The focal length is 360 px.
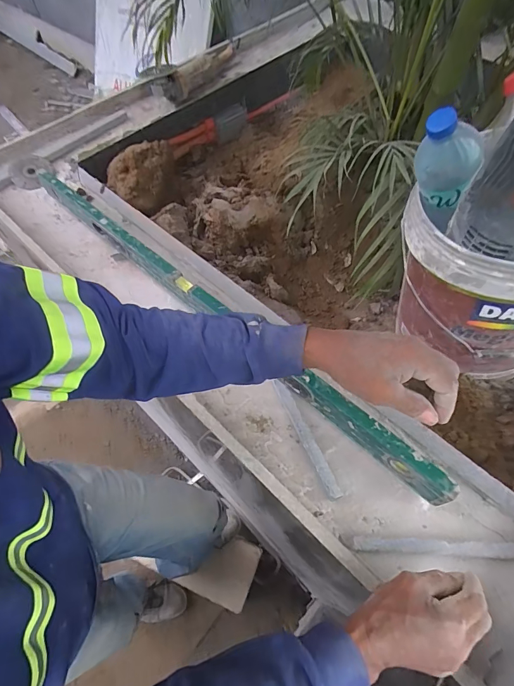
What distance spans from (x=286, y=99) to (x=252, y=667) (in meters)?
1.364

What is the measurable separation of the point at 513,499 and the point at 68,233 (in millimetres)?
927

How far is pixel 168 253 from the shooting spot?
766 millimetres

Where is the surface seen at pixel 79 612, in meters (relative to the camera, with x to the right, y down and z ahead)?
(-0.245, 0.371, 0.467)

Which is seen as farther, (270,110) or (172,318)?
(270,110)

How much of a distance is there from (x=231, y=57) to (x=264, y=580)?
1.744 meters

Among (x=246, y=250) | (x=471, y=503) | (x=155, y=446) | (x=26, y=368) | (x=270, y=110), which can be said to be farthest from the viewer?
(x=155, y=446)

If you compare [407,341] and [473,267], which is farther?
[473,267]

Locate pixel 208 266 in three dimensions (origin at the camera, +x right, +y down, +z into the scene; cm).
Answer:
(-9.7, -14.7, 69.6)

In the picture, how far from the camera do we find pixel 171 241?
74.1 cm

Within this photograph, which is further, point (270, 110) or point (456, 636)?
point (270, 110)

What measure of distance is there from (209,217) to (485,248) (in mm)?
526

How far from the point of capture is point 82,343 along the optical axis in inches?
12.62

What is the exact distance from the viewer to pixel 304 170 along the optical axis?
0.744 metres

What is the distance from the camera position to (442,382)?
0.329m

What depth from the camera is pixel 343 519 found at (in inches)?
19.18

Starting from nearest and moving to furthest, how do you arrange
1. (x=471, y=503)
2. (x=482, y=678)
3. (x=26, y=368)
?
(x=26, y=368)
(x=482, y=678)
(x=471, y=503)

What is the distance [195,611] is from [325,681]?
1.017m

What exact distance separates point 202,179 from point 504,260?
778 mm

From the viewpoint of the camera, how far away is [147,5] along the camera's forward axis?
0.598 meters

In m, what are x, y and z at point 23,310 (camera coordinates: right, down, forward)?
(-0.191, -0.026, 0.283)

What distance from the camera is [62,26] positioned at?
2075mm

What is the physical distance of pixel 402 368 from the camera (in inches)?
13.01
